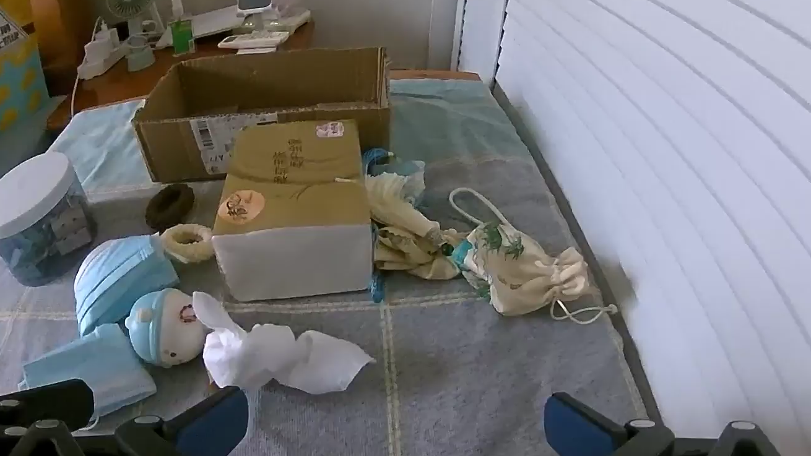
Which side of the image centre has room free of the brown scrunchie seen at x=167, y=210, right or left?
A. left
B. right
Answer:
B. right
With a single light equally far from each, which of the brown scrunchie seen at x=167, y=210 or the cardboard box seen at x=291, y=224 would shade a bigger patch of the surface behind it?
A. the cardboard box
B. the brown scrunchie
Answer:
A. the cardboard box
Holding which one near the lens would let the robot see less of the scene, the brown scrunchie seen at x=167, y=210 or the cardboard box seen at x=291, y=224?
A. the brown scrunchie
B. the cardboard box
Answer:
B. the cardboard box
